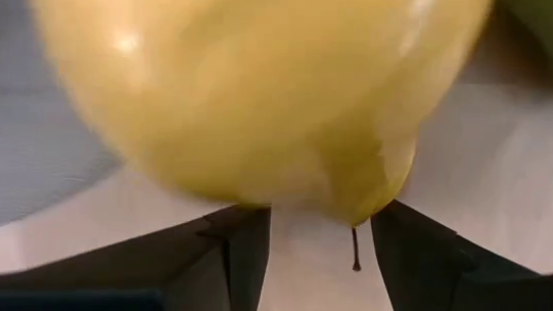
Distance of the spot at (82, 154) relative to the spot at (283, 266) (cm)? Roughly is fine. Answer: roughly 8cm
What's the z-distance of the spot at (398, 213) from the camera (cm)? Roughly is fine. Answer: roughly 9cm
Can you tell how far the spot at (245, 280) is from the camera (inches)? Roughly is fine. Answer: roughly 3in
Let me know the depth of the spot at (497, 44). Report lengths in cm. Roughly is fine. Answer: roughly 10cm
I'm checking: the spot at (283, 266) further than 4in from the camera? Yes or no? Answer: yes
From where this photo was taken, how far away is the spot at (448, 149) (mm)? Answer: roughly 107mm
